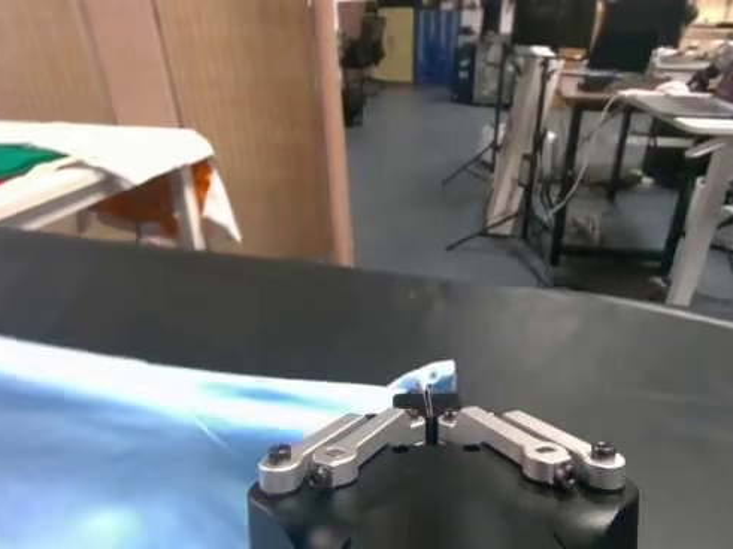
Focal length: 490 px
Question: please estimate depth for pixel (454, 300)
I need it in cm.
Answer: ~47 centimeters

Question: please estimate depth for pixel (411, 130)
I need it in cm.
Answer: ~458 centimeters

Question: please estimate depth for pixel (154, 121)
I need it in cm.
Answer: ~188 centimeters

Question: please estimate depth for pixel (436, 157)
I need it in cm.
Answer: ~380 centimeters

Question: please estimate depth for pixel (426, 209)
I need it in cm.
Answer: ~289 centimeters

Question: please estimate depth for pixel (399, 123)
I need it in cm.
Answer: ~484 centimeters

